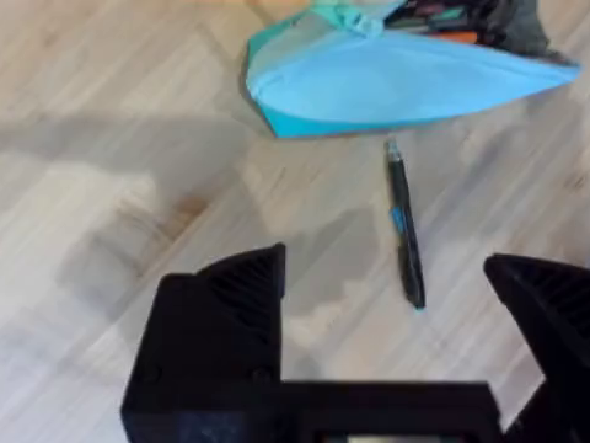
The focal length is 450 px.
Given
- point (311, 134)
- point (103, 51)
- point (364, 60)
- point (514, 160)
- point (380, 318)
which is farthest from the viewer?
point (514, 160)

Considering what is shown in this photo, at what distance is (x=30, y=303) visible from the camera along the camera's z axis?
0.288 m

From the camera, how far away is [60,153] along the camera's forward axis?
289 mm

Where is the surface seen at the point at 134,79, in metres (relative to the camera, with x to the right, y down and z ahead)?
(-0.108, -0.096, 0.301)

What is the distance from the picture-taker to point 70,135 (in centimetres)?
29.0

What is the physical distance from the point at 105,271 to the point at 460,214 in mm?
292

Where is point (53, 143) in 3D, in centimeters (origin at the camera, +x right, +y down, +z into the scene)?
(-15.6, -5.0, 28.7)

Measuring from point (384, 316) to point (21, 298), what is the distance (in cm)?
26.9

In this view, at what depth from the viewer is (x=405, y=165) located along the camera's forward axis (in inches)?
14.72

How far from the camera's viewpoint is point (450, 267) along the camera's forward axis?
39.5cm

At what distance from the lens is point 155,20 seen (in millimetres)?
304

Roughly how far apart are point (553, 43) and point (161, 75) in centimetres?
35.5

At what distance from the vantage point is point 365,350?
1.223 ft

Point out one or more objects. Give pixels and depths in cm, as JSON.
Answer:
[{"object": "pen", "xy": [407, 224], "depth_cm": 36.8}, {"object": "bag", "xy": [389, 76], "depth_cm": 28.5}]

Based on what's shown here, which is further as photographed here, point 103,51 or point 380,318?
point 380,318

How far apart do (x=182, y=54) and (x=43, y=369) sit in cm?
23.2

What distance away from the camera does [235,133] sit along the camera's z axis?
32.5cm

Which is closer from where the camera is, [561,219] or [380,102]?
[380,102]
